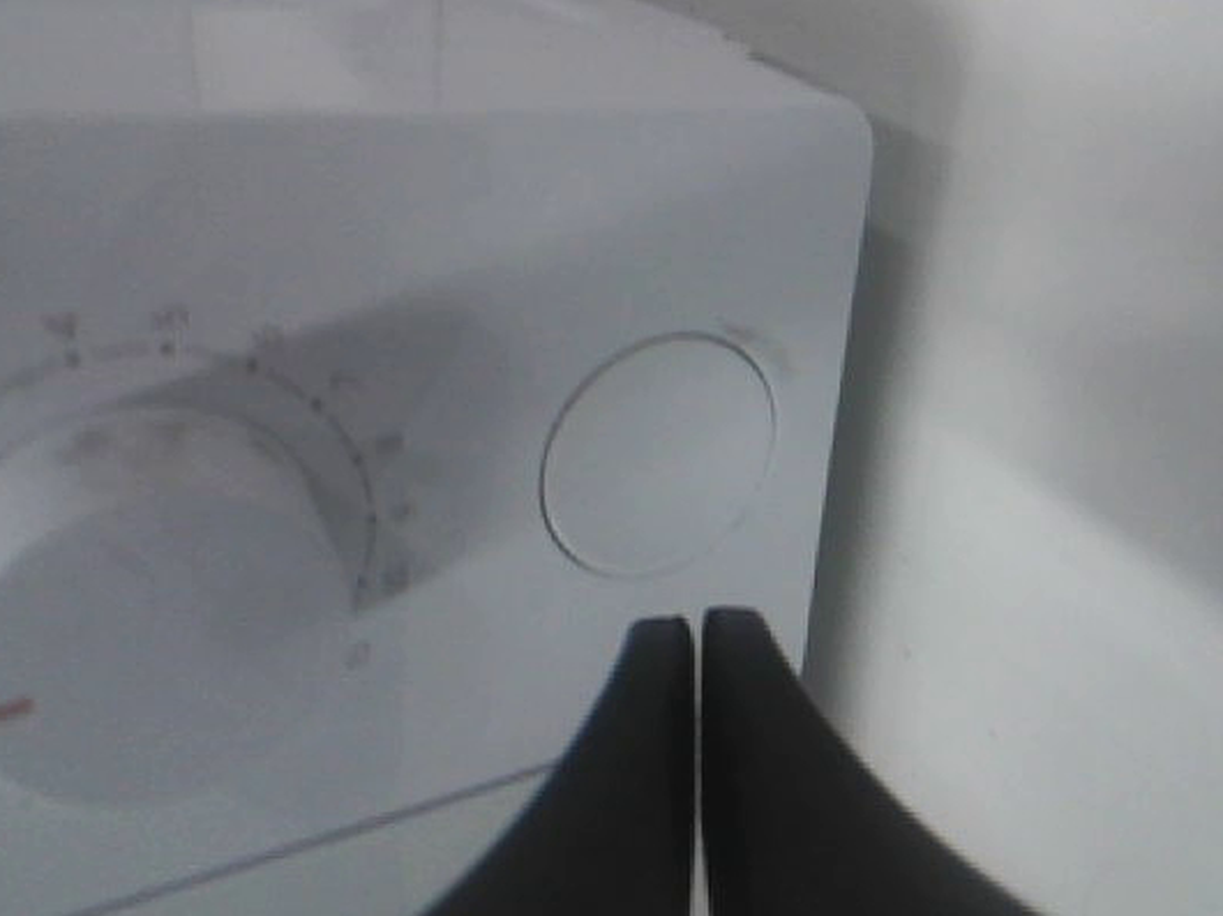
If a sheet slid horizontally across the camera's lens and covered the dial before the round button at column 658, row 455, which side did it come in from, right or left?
Left
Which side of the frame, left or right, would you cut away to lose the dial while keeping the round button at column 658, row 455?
Left
